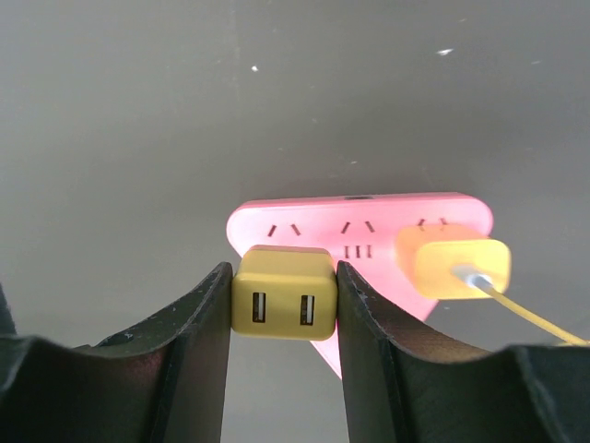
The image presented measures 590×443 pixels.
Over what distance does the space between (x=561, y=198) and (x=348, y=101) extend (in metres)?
0.15

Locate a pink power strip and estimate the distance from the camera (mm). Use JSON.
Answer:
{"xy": [359, 217], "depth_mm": 204}

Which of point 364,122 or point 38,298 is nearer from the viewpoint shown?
point 364,122

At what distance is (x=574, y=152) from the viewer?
0.22m

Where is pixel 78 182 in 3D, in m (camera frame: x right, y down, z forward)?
(-0.141, -0.028, 0.234)

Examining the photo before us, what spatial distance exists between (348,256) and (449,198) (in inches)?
2.56

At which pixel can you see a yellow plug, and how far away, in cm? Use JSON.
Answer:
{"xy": [282, 305], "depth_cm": 13.2}

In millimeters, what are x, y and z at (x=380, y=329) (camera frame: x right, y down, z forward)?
(20, 25, 84)

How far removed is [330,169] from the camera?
0.738 feet

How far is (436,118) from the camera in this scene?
21.2cm

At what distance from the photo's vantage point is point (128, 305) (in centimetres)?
26.5

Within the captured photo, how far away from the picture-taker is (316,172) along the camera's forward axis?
0.741ft

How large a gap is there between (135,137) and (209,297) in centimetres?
15.7

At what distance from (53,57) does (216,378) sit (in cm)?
21.0

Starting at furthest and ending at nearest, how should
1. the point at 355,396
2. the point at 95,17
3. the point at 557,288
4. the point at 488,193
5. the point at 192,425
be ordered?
the point at 557,288, the point at 488,193, the point at 95,17, the point at 355,396, the point at 192,425

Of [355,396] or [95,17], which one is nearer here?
[355,396]

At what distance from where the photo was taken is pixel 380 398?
7.8cm

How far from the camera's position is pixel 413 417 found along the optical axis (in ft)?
0.20

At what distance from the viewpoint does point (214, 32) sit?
200 mm
